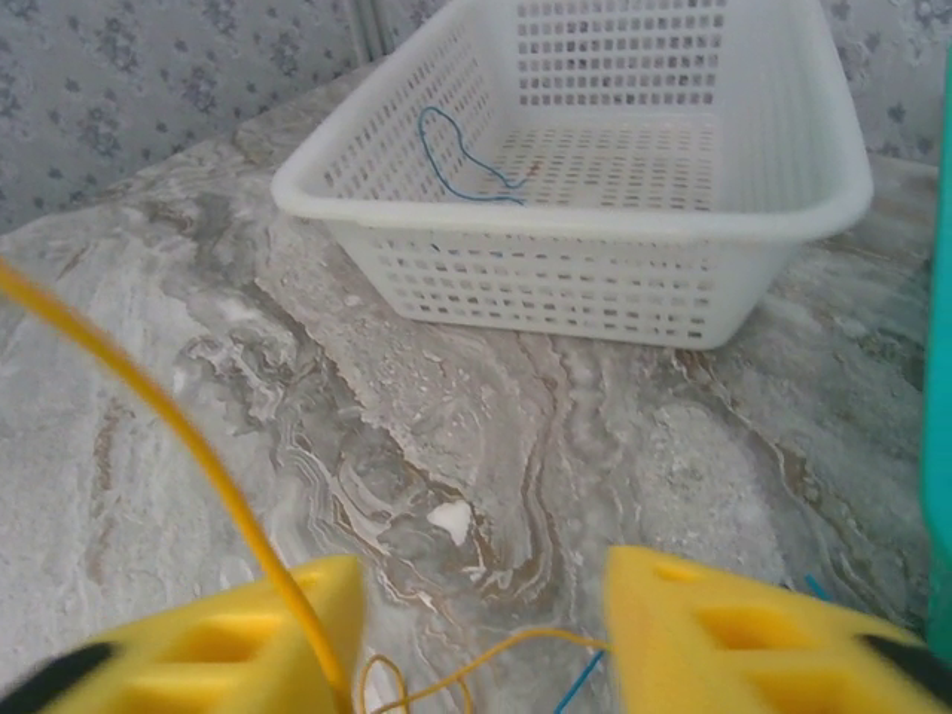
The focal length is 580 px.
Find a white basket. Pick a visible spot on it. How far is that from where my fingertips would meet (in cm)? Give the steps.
Where the fingertips would meet: at (484, 577), depth ≈ 9.3 cm
White basket: at (682, 133), depth ≈ 47.0 cm
Forward = object depth - fingertip depth = 47.0 - 9.3 = 37.7 cm
Right of the fingertips ≈ 16.5 cm
Down from the fingertips ≈ -21.8 cm
Total distance = √(forward² + right² + down²) = √(37.7² + 16.5² + (-21.8)²) = 46.6 cm
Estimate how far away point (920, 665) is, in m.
0.058
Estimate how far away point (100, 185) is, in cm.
61.0
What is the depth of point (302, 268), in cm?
41.6
